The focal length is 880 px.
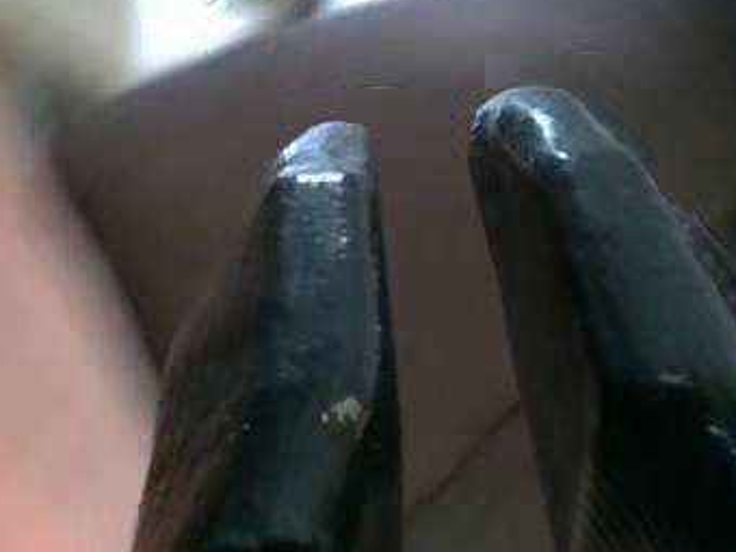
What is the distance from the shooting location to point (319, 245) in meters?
0.07

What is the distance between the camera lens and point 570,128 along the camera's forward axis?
81 mm

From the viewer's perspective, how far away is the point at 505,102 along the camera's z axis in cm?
8.7

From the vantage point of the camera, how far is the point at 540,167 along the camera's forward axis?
7.6 centimetres

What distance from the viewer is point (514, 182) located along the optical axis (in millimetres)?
79

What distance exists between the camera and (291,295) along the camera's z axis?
0.207 feet
